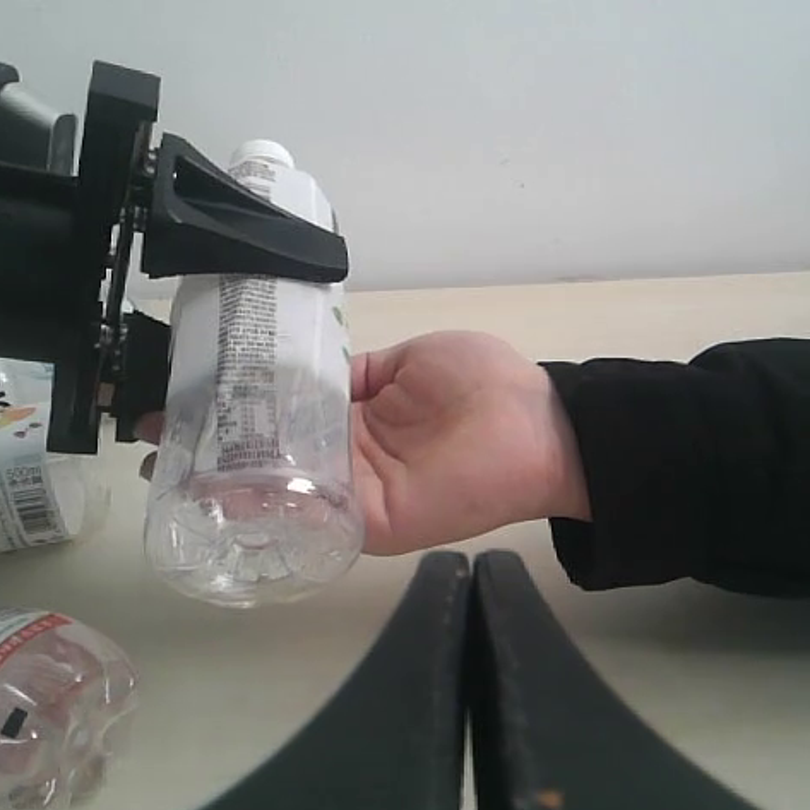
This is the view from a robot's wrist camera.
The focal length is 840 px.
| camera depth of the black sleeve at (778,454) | 292 millimeters. |
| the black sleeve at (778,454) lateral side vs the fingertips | Right. |
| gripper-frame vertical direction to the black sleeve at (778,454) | Down. |
